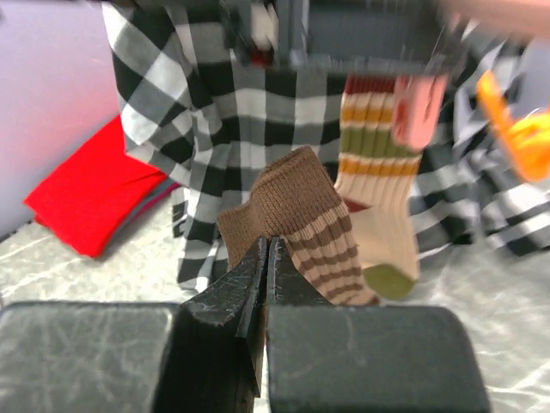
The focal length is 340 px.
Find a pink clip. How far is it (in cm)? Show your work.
Location: (418, 95)
Endpoints: (394, 111), (438, 113)
Size in pixels = √((438 - 394)² + (113 - 111)²) = 44 px
Physical size ≈ 2.1 cm
Distance from the camera = focal length · physical size / size in pixels = 340 · 2.1 / 44 = 16.2 cm
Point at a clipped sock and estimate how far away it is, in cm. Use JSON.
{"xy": [376, 169], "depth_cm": 28.4}
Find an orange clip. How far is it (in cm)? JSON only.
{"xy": [524, 138], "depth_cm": 13.8}
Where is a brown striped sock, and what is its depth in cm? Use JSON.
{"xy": [295, 204], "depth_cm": 14.1}
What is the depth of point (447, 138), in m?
0.51
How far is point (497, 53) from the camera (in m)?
0.38
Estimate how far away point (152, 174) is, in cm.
56.2
